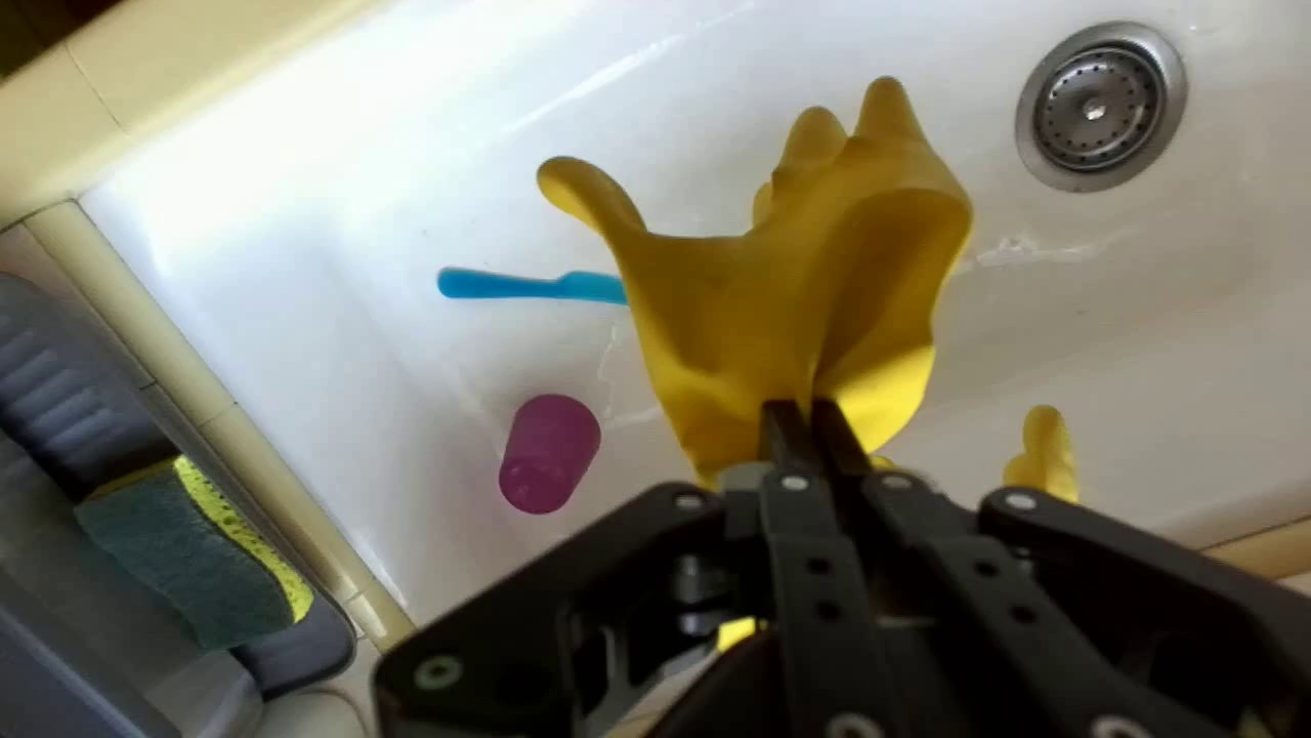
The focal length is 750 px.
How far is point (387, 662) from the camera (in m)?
0.086
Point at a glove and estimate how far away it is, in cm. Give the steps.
Pixel: (753, 309)
Edges: (635, 323), (966, 242)
Span in the image = √((966 − 635)² + (323 − 242)²) = 341 px
True span ≈ 8.0 cm
Distance = focal length × true span / span in the image = 750 × 8.0 / 341 = 17.6 cm
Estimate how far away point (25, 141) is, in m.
0.385
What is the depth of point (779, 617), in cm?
8.8
